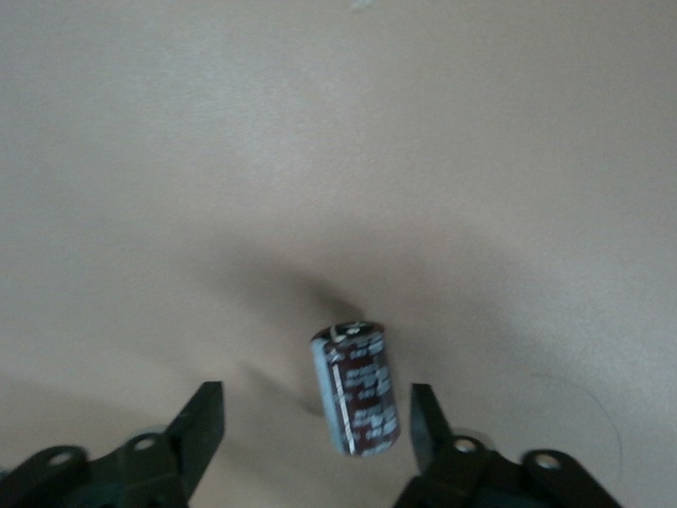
Am I, at my fingertips, closer than 5.1 cm to the electrolytic capacitor? Write 1 for yes and 0 for no.
1
